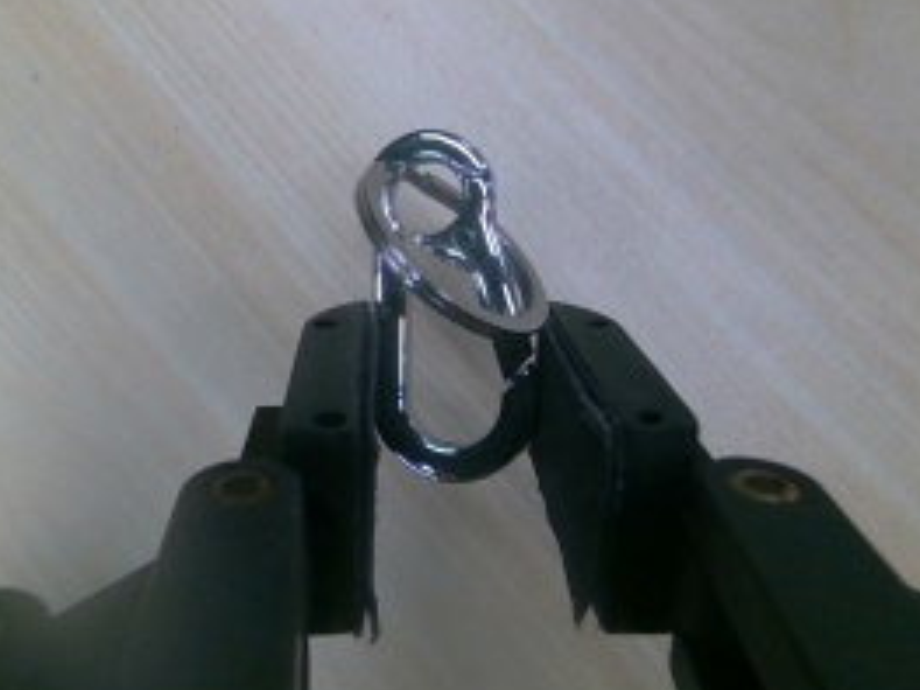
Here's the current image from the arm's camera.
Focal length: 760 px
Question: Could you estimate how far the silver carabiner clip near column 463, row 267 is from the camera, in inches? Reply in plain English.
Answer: From where the picture was taken, the silver carabiner clip near column 463, row 267 is about 4.2 inches away.

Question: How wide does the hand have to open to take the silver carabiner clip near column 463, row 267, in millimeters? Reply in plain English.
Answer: The silver carabiner clip near column 463, row 267 has a width of 23 millimeters.

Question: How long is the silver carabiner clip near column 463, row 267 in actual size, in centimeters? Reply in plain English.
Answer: In real life, the silver carabiner clip near column 463, row 267 is about 4.8 centimeters long.

